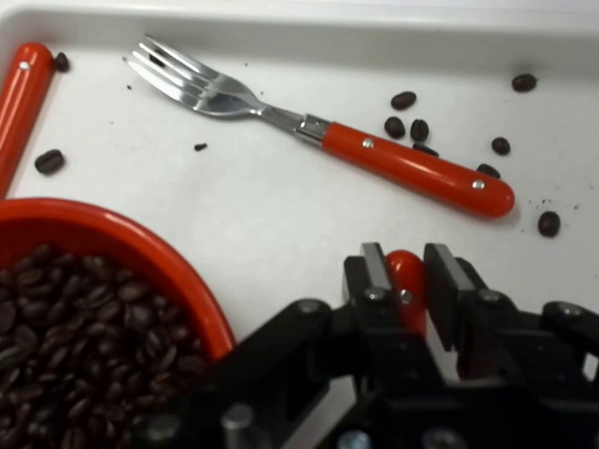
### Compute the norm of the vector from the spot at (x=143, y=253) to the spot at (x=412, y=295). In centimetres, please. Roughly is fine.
9 centimetres

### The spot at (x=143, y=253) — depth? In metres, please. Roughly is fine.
0.16 metres

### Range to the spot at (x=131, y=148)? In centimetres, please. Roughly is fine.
23 centimetres

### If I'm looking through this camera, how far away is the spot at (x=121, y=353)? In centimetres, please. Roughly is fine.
17 centimetres

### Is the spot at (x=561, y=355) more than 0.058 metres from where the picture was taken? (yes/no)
yes

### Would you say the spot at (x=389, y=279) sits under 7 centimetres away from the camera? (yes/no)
no

